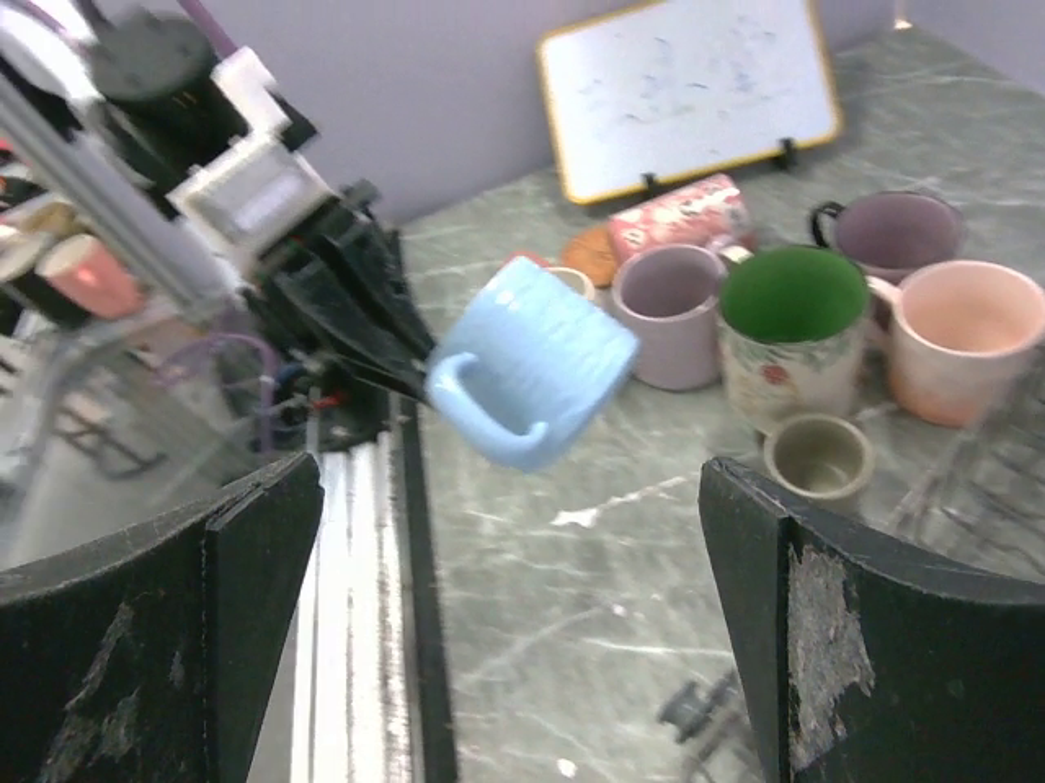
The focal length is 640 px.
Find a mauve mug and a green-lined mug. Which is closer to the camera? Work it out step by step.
Mauve mug: at (665, 289), depth: about 58.0 cm
Green-lined mug: at (795, 300), depth: about 50.5 cm
Comparison: 50.5 < 58.0
Answer: green-lined mug
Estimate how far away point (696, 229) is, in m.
0.574
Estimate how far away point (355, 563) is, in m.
0.553
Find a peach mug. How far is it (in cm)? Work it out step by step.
Pixel: (82, 268)
Opposite edges: (56, 245), (127, 315)
Size in the image = sqrt((127 - 56)^2 + (315 - 245)^2) = 100 px
Real size: about 13.5 cm
Depth = focal length * real size / size in the image = 640 * 13.5 / 100 = 86.4 cm
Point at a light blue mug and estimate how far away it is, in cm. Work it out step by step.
Pixel: (531, 362)
Opposite edges: (460, 318), (590, 419)
Size in the image = sqrt((590 - 460)^2 + (419 - 318)^2) = 165 px
Real size: about 8.4 cm
Depth = focal length * real size / size in the image = 640 * 8.4 / 165 = 32.6 cm
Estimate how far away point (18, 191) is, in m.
1.277
